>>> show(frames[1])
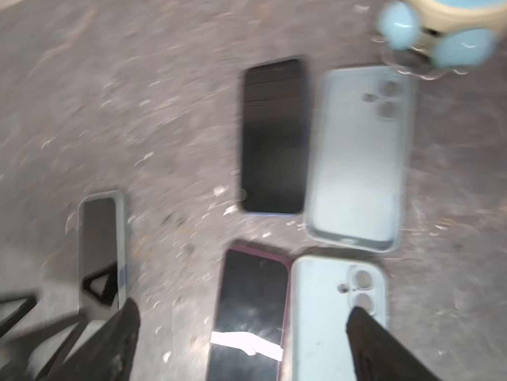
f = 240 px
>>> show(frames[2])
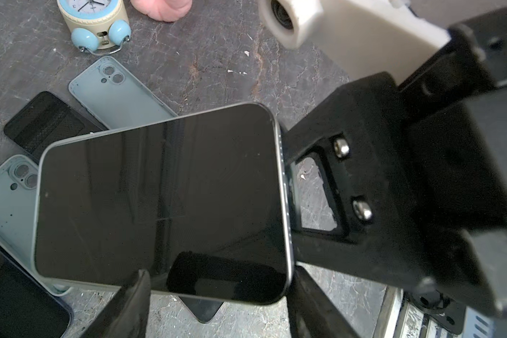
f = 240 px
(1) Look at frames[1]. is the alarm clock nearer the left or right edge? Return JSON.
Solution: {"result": "right"}
